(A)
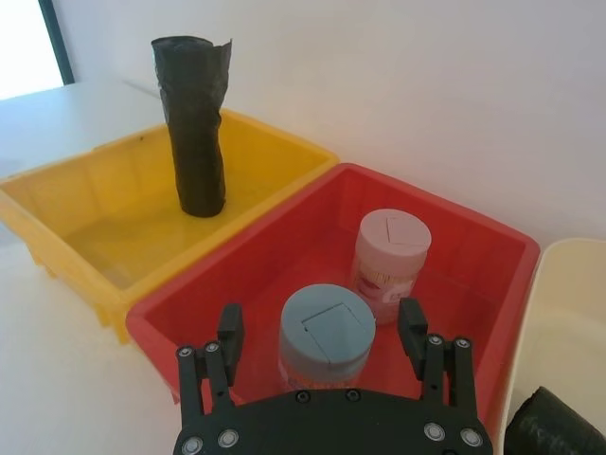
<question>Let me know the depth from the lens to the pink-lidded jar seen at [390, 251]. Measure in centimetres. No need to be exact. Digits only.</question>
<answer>24</answer>
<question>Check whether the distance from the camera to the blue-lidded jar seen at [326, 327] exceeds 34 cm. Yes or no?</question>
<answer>No.</answer>
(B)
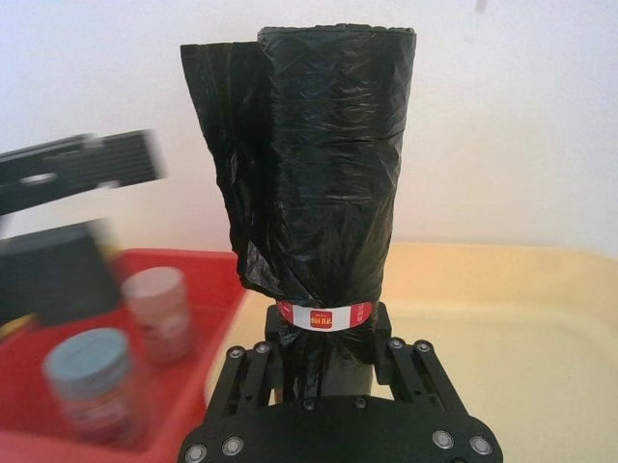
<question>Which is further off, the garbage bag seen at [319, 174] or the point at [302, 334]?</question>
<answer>point at [302, 334]</answer>
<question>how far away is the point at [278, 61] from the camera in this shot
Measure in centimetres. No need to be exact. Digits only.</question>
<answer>10</answer>
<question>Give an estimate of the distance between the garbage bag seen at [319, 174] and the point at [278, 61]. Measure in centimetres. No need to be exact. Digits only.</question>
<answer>3</answer>
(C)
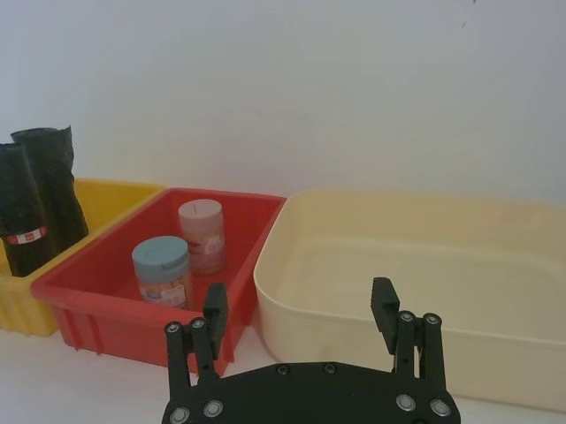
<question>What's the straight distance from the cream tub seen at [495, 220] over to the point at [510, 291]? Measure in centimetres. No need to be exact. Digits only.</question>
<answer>10</answer>
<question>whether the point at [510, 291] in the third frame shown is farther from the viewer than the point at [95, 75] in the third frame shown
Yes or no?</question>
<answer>No.</answer>
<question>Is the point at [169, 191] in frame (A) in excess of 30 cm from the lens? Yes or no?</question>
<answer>Yes.</answer>
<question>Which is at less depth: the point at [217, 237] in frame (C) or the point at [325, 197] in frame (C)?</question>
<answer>point at [217, 237] in frame (C)</answer>
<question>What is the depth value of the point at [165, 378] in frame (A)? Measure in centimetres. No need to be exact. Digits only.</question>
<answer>18</answer>
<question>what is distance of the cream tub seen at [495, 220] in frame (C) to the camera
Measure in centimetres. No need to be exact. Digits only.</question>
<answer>45</answer>
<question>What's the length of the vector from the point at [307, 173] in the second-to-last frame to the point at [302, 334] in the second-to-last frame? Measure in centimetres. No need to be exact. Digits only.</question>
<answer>7</answer>
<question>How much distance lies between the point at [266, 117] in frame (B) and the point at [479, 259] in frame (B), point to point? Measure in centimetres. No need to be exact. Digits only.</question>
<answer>38</answer>
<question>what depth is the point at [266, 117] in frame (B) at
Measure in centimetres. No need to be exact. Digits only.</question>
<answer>11</answer>
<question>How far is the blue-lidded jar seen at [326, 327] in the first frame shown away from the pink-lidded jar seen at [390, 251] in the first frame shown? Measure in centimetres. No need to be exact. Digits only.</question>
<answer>8</answer>
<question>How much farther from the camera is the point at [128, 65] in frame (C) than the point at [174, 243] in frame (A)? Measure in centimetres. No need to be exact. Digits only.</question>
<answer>15</answer>
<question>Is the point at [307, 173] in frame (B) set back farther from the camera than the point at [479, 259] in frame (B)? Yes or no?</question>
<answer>No.</answer>
